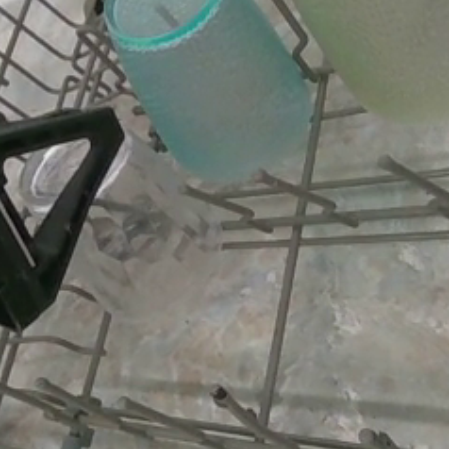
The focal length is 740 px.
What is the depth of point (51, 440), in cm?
42.5
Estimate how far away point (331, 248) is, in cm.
36.7
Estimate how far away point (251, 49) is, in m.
0.311
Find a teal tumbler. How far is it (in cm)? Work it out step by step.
Location: (221, 89)
Edge pixels: (142, 100), (269, 22)
Apparent span = sqrt((269 - 142)^2 + (100 - 22)^2) = 149 px
Actual span: about 6.4 cm
Distance = focal length * actual span / apparent span = 740 * 6.4 / 149 = 31.8 cm
